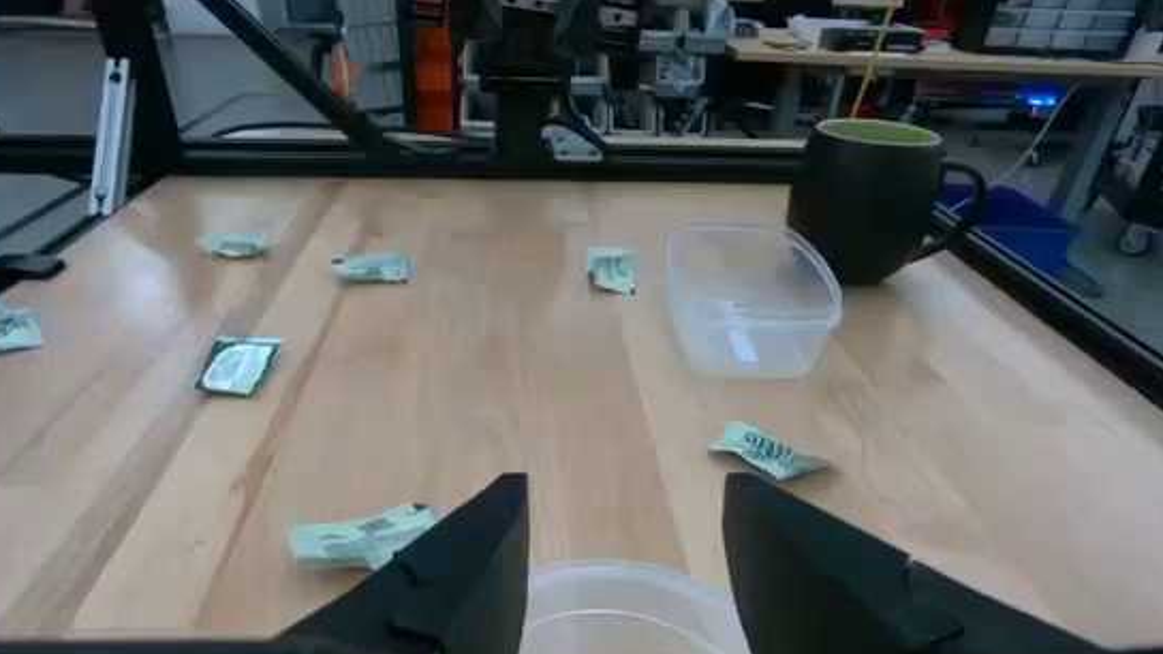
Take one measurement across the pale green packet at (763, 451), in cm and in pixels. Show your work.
Real size ≈ 4.5 cm
Edge pixels: (722, 434), (809, 471)
Size in the image = sqrt((809 - 722)^2 + (471 - 434)^2) = 95 px
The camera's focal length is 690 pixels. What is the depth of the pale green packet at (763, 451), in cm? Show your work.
Distance = focal length * real size / size in the image = 690 * 4.5 / 95 = 32.7 cm
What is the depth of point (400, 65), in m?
2.290
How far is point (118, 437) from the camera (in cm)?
34.0
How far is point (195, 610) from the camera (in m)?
0.257
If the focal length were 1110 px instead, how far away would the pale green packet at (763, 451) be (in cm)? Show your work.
Distance = focal length * real size / size in the image = 1110 * 4.5 / 95 = 52.6 cm
